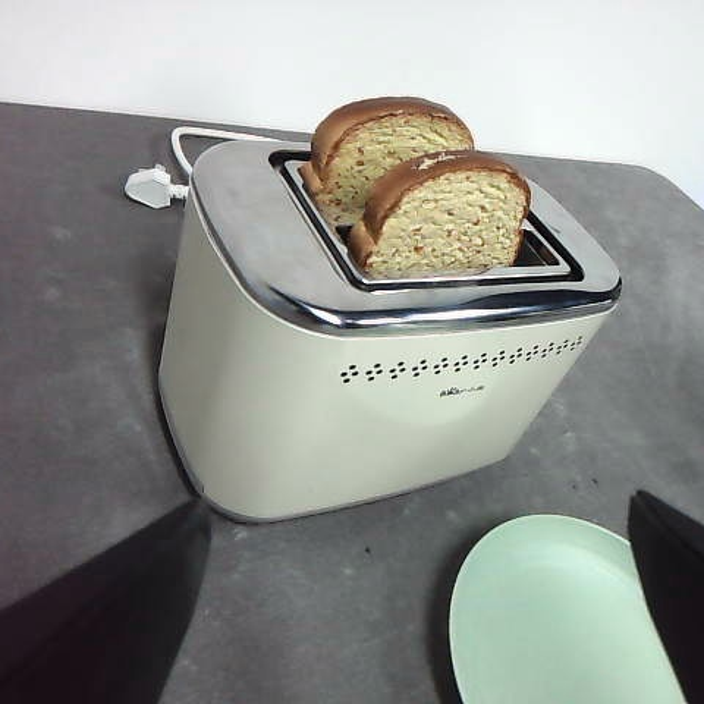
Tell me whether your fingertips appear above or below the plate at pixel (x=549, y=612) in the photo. above
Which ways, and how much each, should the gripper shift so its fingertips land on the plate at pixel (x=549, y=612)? 82 millimeters right, then 240 millimeters down, then 243 millimeters forward
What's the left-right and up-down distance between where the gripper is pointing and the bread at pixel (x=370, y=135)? 28 millimeters left, then 55 millimeters up
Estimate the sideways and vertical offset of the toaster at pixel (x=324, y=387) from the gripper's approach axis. 47 millimeters left, then 57 millimeters down
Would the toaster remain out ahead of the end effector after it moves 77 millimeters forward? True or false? true
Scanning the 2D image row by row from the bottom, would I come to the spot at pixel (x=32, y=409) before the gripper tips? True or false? false
